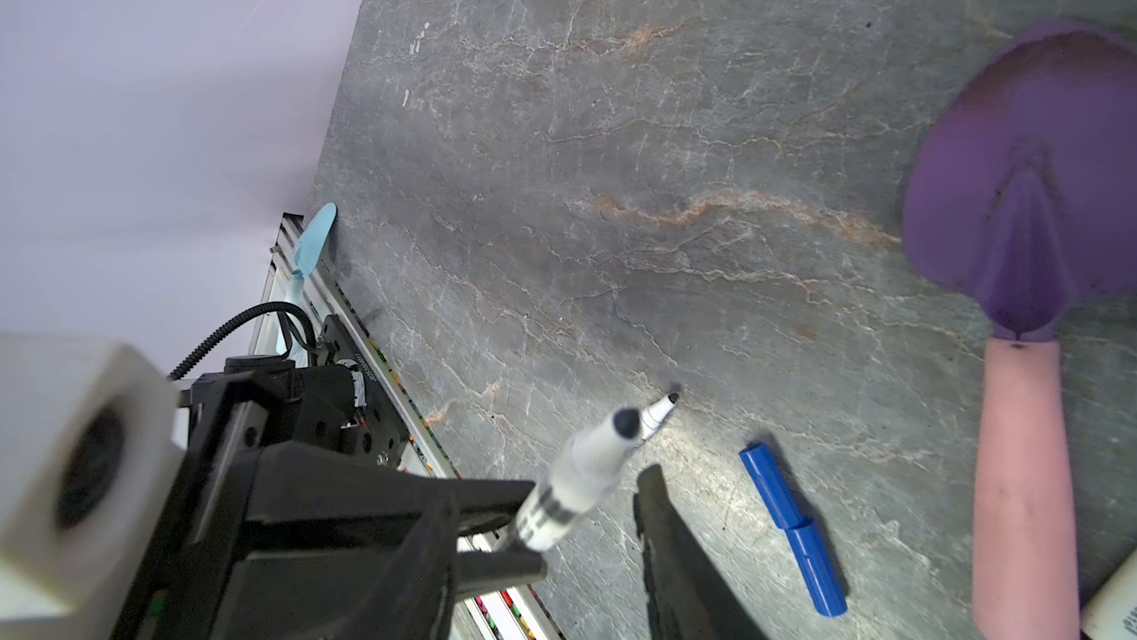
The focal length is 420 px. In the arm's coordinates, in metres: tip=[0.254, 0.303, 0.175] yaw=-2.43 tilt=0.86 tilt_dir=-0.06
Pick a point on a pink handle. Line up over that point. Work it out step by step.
Pink handle: pixel (1026, 554)
Spot straight below the gripper: (572, 500)
Offset right in the image ≈ 0.093 m
Offset up in the image ≈ -0.033 m
Image right, in the arm's axes = (cos(yaw), sin(yaw)) = (cos(-2.43), sin(-2.43)) = (-0.757, -0.653)
Image up, in the arm's axes = (-sin(yaw), cos(yaw)) = (0.653, -0.757)
Move = offset right × image right + offset up × image up = 0.093 × (-0.757, -0.653) + (-0.033) × (0.653, -0.757) = (-0.092, -0.036) m
Target = tip + move = (0.254, 0.303) + (-0.092, -0.036) = (0.162, 0.267) m
Distance to move = √((-0.092)² + (-0.036)²) = 0.099 m
Lined up to begin with (within 0.02 m)? 0.099 ≥ 0.02, so no
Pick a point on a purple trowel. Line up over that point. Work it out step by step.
Purple trowel: pixel (1026, 192)
Spot straight below the gripper: (572, 500)
Offset right in the image ≈ 0.101 m
Offset up in the image ≈ 0.081 m
Image right, in the arm's axes = (cos(yaw), sin(yaw)) = (cos(-2.43), sin(-2.43)) = (-0.757, -0.653)
Image up, in the arm's axes = (-sin(yaw), cos(yaw)) = (0.653, -0.757)
Move = offset right × image right + offset up × image up = 0.101 × (-0.757, -0.653) + 0.081 × (0.653, -0.757) = (-0.024, -0.127) m
Target = tip + move = (0.254, 0.303) + (-0.024, -0.127) = (0.230, 0.176) m
Distance to move = √((-0.024)² + (-0.127)²) = 0.129 m
Lined up to begin with (within 0.02 m)? 0.129 ≥ 0.02, so no
